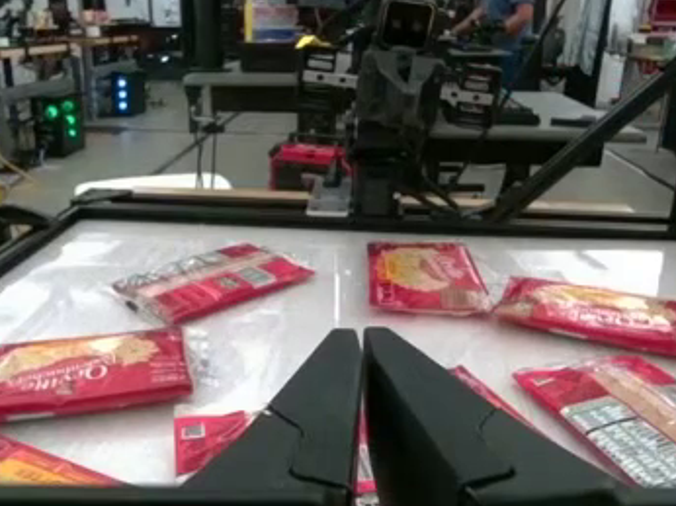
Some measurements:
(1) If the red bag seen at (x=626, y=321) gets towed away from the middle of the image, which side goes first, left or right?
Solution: right
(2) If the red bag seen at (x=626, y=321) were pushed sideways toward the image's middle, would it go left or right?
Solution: left
